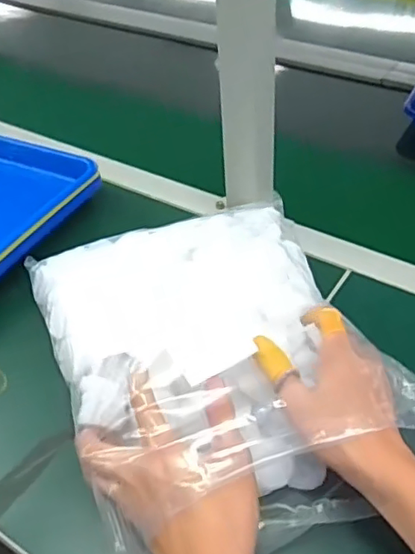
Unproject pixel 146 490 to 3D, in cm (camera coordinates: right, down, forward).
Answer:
(-4.0, 14.3, 39.4)

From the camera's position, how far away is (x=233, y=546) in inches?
14.27

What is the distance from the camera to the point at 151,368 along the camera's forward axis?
46.5 cm

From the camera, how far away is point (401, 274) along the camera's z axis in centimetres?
61.1

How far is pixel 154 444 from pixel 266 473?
0.090m

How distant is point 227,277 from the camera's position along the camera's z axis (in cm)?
52.7

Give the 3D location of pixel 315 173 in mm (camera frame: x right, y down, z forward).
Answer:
(189, -181, 1017)

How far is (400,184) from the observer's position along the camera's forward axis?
39.08 inches

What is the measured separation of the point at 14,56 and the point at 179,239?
198.5cm

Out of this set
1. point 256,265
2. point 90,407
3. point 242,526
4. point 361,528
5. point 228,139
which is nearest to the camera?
point 242,526

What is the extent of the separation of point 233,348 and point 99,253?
0.169m

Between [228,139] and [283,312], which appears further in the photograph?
[228,139]

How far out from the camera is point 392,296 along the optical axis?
0.576 m

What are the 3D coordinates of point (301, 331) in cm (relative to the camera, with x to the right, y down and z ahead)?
(7.8, 4.5, 48.1)

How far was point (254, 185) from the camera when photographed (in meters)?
0.619

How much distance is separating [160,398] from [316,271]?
23.7 centimetres

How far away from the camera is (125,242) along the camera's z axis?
559 mm

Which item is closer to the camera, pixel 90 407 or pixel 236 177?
pixel 90 407

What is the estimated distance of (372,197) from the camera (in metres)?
1.021

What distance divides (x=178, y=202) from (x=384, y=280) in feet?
0.863

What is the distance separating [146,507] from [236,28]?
39.6 cm

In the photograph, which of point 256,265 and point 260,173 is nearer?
point 256,265

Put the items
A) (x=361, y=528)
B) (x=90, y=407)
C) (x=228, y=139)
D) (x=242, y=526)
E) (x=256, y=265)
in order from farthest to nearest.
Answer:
(x=228, y=139)
(x=256, y=265)
(x=90, y=407)
(x=361, y=528)
(x=242, y=526)
